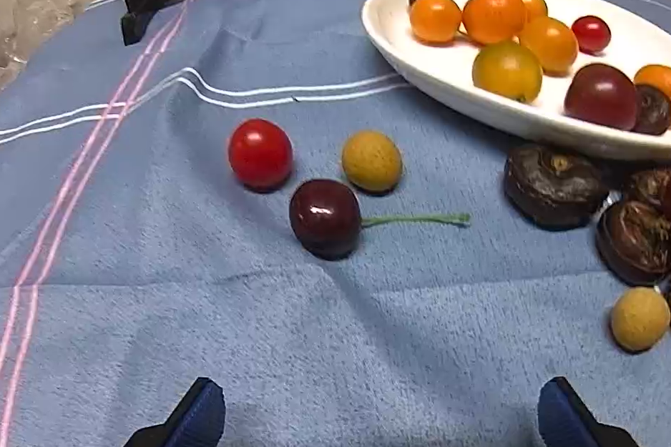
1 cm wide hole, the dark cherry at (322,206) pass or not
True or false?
false

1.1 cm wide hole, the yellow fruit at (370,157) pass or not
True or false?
false

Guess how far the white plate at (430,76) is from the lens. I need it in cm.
approx. 18.8 cm

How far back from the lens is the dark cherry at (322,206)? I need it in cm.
approx. 15.6 cm

